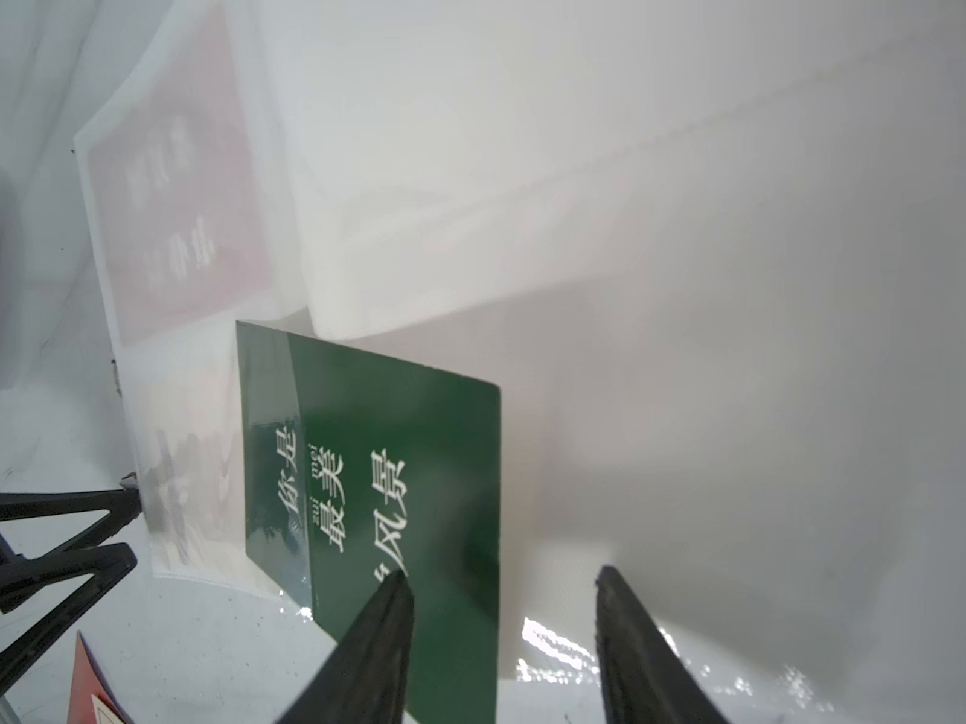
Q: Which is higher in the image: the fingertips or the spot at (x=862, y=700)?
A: In the image, the fingertips appear higher than the spot at (x=862, y=700).
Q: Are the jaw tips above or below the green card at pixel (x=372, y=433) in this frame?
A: The jaw tips appear below the green card at pixel (x=372, y=433) in the frame.
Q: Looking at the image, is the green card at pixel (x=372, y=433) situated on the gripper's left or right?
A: Hmm, left.
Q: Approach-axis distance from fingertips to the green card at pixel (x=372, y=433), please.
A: 0.04m from the fingertips.
